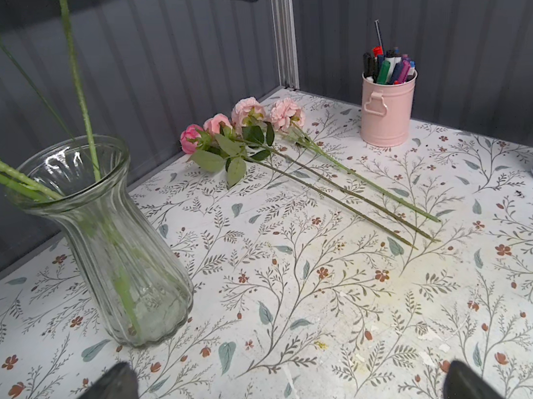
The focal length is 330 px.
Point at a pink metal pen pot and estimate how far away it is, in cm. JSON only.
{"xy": [386, 101], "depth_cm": 56.5}
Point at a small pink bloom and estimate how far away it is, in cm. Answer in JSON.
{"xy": [213, 125], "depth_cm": 65.3}
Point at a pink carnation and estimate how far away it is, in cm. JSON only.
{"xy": [288, 113], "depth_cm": 67.1}
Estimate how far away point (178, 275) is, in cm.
37.7
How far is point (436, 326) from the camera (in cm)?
36.5
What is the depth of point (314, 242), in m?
0.47
